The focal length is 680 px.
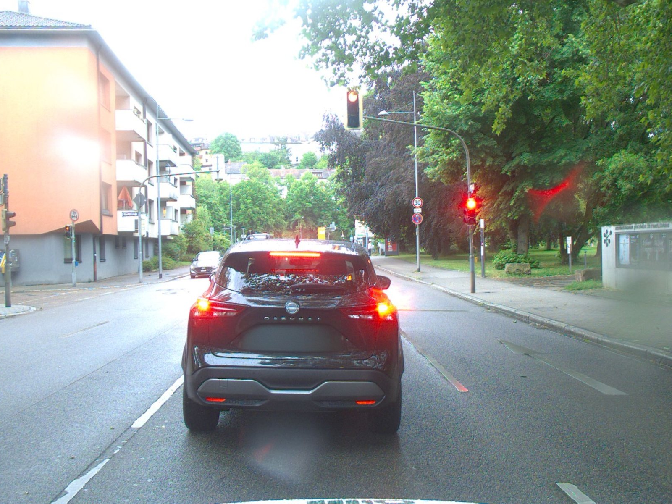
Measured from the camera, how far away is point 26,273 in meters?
33.2

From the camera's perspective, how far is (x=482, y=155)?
32.7 m

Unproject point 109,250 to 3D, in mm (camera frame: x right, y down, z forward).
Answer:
(-12798, -94, 38101)

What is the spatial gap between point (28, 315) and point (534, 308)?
13297 mm

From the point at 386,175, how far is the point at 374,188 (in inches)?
58.9

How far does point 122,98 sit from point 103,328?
31.9 m

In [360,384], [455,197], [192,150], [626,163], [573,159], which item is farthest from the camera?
[192,150]

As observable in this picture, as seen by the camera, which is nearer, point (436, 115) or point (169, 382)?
point (169, 382)

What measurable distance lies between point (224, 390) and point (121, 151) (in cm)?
4053

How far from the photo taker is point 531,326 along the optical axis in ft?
46.8

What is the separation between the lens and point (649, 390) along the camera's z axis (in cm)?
766

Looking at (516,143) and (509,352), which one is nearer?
(509,352)

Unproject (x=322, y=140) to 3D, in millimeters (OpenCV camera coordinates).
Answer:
(-1298, -10017, 63955)

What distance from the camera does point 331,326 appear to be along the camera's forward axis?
513 centimetres

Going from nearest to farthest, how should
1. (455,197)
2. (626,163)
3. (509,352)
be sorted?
(509,352)
(626,163)
(455,197)

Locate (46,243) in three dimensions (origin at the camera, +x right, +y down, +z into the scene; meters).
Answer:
(-14.28, -0.39, 33.23)

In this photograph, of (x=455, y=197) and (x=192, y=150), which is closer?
(x=455, y=197)

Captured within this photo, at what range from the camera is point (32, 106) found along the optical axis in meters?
32.9

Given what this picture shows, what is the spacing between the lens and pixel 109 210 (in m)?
37.7

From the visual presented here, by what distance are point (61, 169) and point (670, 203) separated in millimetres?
31575

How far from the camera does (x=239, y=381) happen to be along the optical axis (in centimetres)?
503

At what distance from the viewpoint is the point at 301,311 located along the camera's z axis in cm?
507

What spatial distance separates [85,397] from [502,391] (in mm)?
4518
